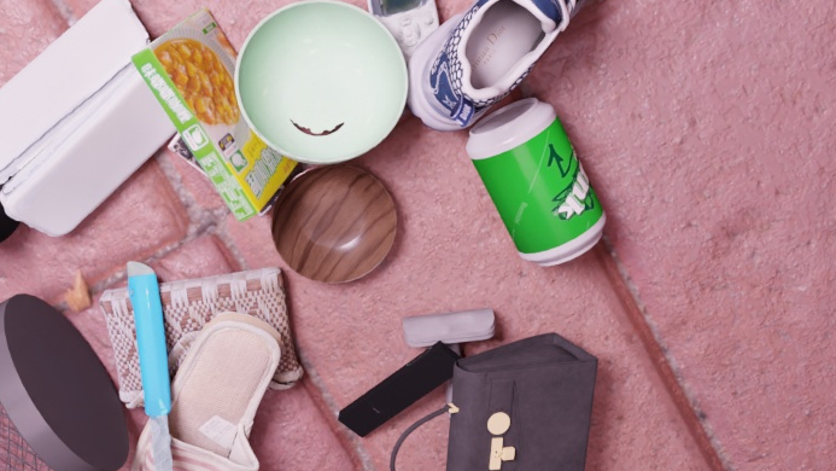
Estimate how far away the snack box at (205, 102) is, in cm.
98.1
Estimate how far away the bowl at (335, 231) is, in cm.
105.6
